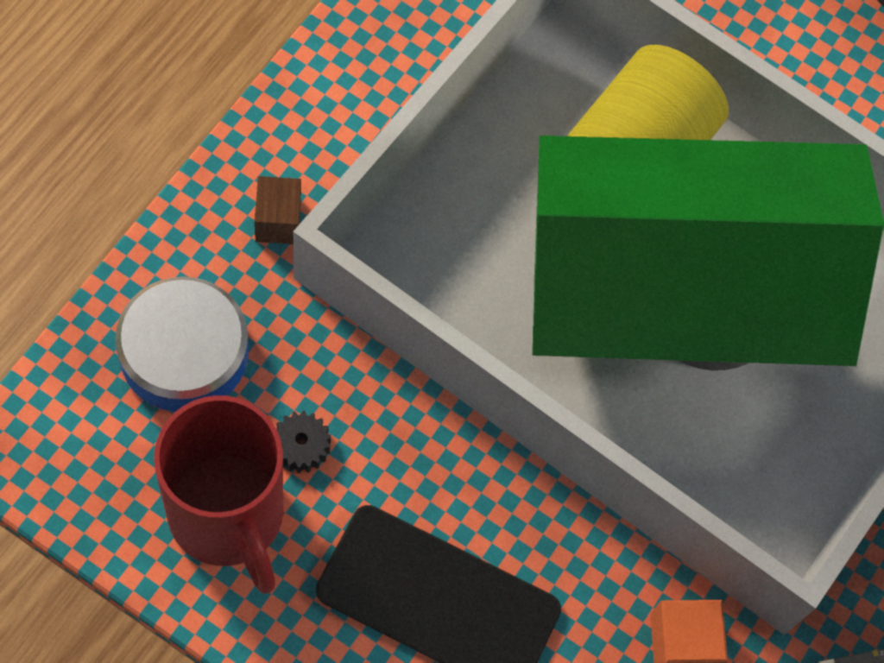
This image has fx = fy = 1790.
Operator: distance from camera to the gear at pixel (308, 433)? In millimeters, please.
Robot: 1160 mm.
Operator: I wonder if pixel (198, 56) is further away from the camera than the block at pixel (277, 209). (yes/no)
Robot: Yes.
Operator: Please tell me the depth of the can at pixel (181, 342) as seen from the camera. In millimeters, please.
Robot: 1155 mm.
Operator: depth check: pixel (503, 217) beyond pixel (9, 195)? (yes/no)
Robot: No.
Operator: Compute the norm of the vector from pixel (337, 273) to pixel (503, 217). In millimeters, please.
Robot: 146 mm.
Operator: Checking: how far is the phone at pixel (434, 594) from the gear at pixel (308, 433)? In millimeters, please.
Robot: 132 mm.
